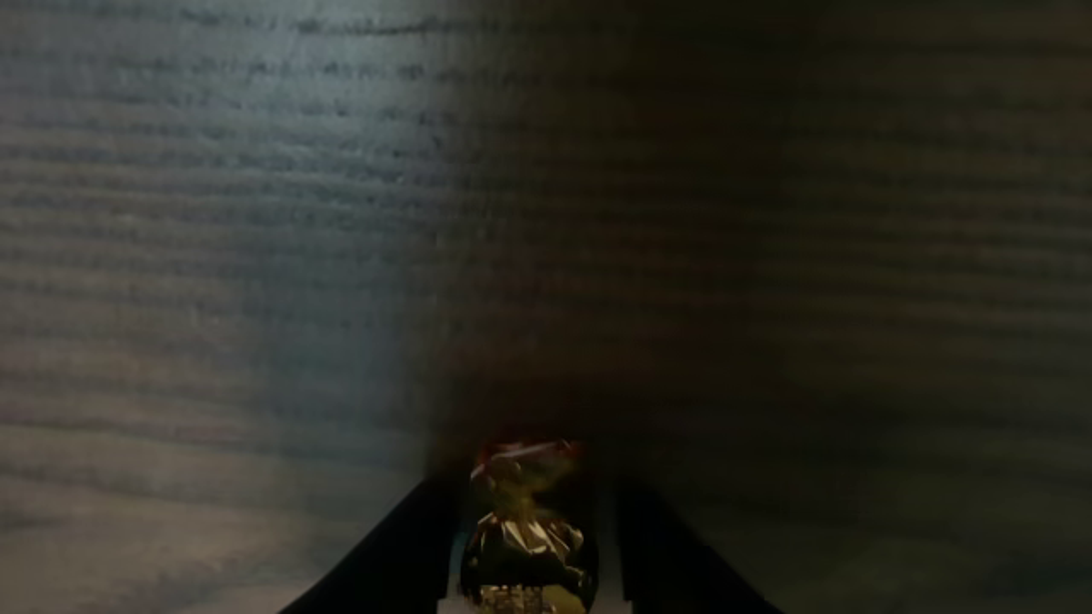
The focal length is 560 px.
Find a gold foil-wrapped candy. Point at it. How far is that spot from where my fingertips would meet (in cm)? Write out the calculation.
Where the fingertips would meet: at (544, 484), depth ≈ 9.9 cm
Gold foil-wrapped candy: at (533, 553), depth ≈ 7.6 cm
Forward = object depth − fingertip depth = 7.6 − 9.9 = -2.3 cm
Right of the fingertips ≈ -0.2 cm
Down from the fingertips ≈ 0.2 cm
Straight-line distance = √(forward² + right² + down²) = √((-2.3)² + (-0.2)² + 0.2²) = 2.3 cm
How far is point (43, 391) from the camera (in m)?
0.08
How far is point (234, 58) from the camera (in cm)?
6.6
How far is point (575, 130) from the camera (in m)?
0.07
